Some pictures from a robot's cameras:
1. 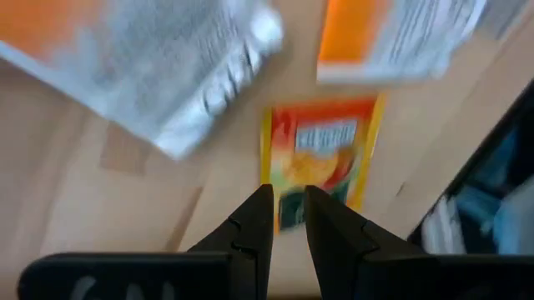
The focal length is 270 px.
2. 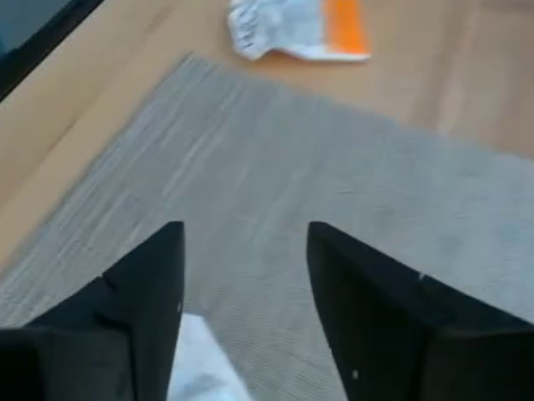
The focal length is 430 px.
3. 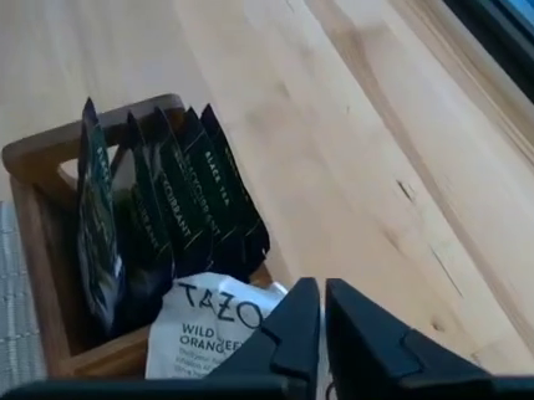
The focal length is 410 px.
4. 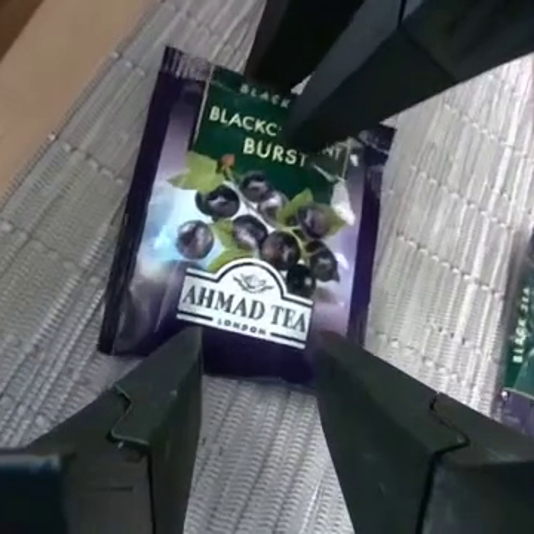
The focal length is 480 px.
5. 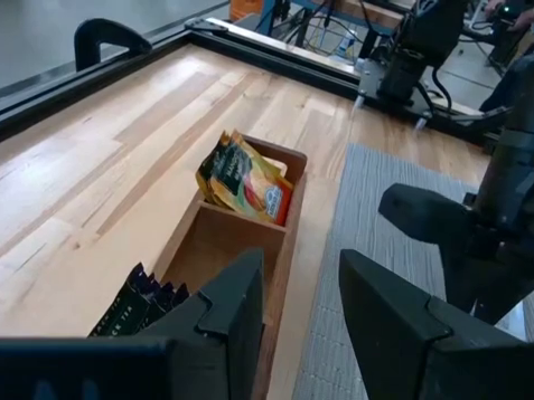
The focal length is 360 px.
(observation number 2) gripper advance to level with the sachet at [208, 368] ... 25 mm.
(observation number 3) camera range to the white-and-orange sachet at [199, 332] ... 114 mm.
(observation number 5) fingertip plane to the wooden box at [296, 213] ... 162 mm.
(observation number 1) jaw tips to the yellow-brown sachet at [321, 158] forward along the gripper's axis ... 42 mm.
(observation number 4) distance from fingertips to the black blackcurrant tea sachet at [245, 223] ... 30 mm.
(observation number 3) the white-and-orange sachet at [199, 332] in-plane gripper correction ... 36 mm to the left and 13 mm down.
